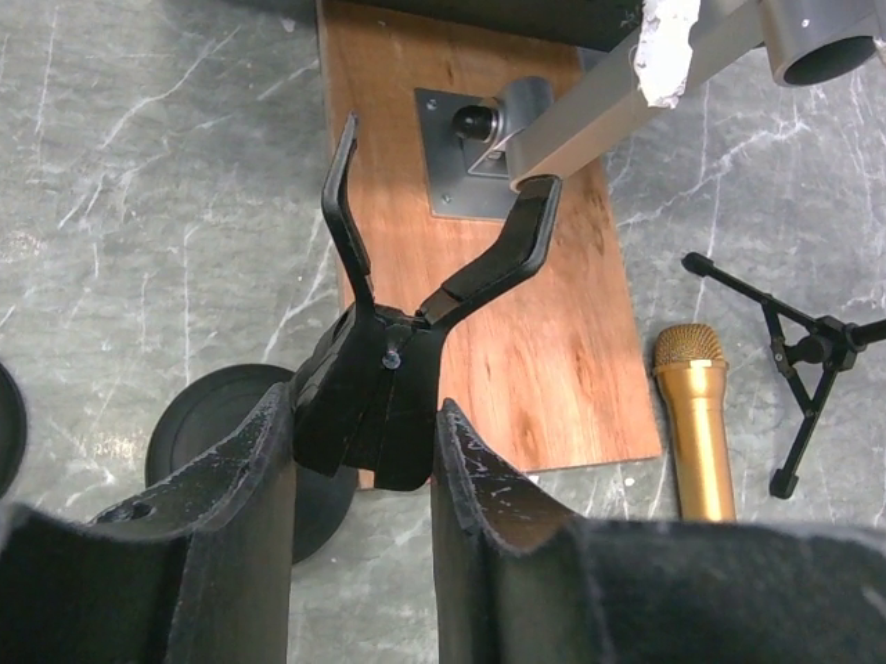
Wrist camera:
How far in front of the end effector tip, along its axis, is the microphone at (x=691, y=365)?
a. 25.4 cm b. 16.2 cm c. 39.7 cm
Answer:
b
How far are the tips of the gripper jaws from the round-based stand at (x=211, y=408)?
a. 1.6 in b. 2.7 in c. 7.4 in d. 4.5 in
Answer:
c
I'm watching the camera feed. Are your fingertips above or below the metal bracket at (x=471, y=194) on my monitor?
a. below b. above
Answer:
a
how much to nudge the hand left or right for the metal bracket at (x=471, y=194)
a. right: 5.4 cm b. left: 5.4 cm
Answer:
a
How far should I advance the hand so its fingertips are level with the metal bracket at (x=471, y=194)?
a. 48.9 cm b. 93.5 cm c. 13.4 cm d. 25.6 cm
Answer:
d
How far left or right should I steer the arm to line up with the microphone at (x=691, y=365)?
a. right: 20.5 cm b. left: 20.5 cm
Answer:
a
